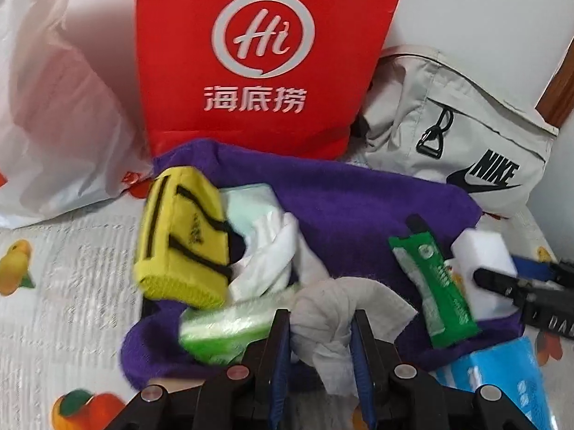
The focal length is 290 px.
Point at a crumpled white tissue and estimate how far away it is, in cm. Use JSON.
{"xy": [343, 308], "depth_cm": 11.9}
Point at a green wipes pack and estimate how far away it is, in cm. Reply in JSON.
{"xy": [217, 331], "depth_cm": 14.6}
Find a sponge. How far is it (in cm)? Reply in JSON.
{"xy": [484, 258], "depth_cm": 22.2}
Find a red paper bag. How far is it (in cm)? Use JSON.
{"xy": [264, 39], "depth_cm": 19.0}
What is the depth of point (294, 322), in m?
0.117
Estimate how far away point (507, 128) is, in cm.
30.0
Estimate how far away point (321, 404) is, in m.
0.191
